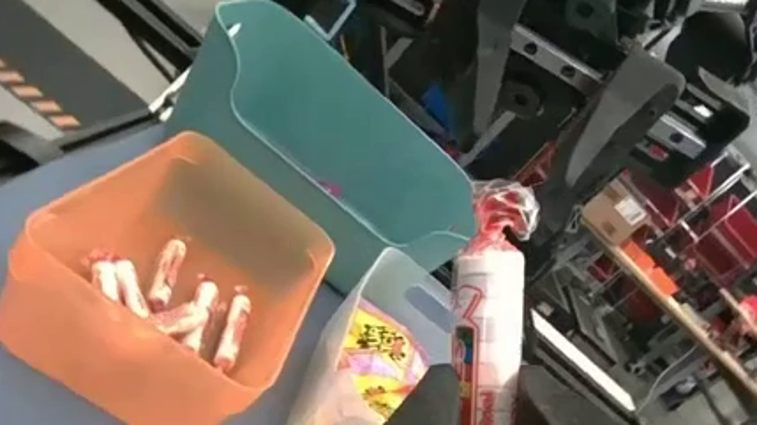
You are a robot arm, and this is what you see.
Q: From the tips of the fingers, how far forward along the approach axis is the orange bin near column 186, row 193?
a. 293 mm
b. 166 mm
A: a
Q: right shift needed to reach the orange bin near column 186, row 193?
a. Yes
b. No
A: b
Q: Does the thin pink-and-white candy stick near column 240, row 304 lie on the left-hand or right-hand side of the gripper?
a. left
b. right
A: a
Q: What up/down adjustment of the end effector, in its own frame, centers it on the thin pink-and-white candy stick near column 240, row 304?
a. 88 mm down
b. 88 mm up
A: a
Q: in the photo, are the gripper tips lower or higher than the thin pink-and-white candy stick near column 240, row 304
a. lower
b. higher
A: a
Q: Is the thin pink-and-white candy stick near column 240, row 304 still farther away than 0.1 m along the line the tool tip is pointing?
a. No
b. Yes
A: b
